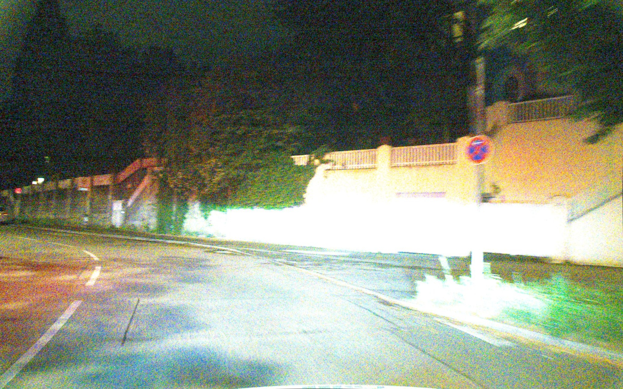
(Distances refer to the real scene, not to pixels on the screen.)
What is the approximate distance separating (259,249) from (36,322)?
1394cm

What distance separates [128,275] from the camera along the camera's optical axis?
11.3m

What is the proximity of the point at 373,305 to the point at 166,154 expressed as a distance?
2262 centimetres

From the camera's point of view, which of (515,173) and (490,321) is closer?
(490,321)

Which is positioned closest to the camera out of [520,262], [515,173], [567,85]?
[567,85]

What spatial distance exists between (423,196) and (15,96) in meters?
64.4

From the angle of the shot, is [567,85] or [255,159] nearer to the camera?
[567,85]

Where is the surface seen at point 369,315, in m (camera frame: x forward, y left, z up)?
(7.49, -0.76, -1.69)

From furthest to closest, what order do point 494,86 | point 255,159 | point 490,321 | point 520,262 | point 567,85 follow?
point 494,86 > point 255,159 > point 520,262 > point 567,85 > point 490,321

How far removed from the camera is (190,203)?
27.9 meters

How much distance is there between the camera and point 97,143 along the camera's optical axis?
35.3m

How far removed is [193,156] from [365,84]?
10.00 metres

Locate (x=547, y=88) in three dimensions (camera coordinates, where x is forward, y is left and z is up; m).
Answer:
(6.78, -2.99, 1.27)

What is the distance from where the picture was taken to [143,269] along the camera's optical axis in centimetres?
1234

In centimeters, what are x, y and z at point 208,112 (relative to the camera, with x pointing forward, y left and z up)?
(2534, 521, 363)

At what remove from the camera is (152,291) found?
9100mm

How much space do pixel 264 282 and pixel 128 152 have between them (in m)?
28.6

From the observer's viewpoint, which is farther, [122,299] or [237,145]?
[237,145]

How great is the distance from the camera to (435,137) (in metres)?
21.1

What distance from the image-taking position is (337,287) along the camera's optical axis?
10193 mm

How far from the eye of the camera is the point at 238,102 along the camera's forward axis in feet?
78.3

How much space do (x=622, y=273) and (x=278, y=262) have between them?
910cm

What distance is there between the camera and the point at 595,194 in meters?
16.4
